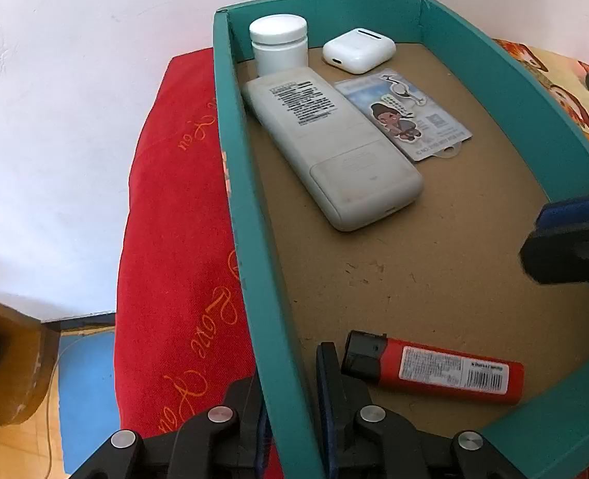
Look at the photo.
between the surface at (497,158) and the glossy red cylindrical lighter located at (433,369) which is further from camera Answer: the surface at (497,158)
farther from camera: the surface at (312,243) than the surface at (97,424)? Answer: no
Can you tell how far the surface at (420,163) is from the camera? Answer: roughly 0.179 meters
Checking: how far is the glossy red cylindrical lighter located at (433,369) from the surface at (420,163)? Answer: roughly 0.120 meters
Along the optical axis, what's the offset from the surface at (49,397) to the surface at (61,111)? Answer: roughly -0.469 meters
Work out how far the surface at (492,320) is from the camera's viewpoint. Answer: roughly 0.130 meters
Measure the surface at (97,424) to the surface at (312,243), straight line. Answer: roughly 1.047 meters
